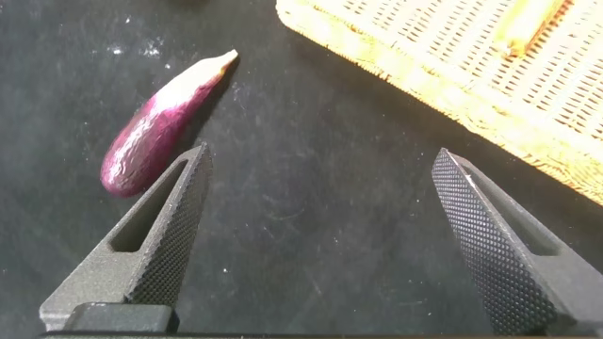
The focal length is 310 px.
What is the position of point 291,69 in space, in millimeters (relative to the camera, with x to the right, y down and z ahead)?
(-7, -98, 291)

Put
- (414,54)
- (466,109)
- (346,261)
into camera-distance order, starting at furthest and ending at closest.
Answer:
(346,261), (466,109), (414,54)

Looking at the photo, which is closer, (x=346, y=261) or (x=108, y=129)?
(x=346, y=261)

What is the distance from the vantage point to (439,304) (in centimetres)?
24.6

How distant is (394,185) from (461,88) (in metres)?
0.093

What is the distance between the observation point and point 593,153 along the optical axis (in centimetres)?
17.9

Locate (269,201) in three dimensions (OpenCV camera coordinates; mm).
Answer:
(-27, 26, 282)

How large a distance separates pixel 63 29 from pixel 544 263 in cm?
46.4

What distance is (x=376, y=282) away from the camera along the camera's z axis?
257mm

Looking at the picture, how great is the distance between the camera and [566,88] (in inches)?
9.43

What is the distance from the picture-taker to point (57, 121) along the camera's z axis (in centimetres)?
33.3

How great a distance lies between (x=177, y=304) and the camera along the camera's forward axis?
0.288m

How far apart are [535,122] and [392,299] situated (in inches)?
6.55

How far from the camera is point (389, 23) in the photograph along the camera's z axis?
270 mm

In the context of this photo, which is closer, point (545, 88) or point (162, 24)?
point (545, 88)

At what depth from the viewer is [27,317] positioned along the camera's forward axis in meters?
0.315

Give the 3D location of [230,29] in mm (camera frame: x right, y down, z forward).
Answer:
(-69, -144, 307)

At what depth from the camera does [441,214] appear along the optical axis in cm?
25.3

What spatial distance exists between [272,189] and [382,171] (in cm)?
10.0

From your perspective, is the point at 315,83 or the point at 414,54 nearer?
the point at 414,54

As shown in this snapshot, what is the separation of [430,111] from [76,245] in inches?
14.52

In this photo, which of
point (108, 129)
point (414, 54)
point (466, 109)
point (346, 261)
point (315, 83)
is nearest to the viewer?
point (414, 54)

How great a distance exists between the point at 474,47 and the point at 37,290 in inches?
19.01
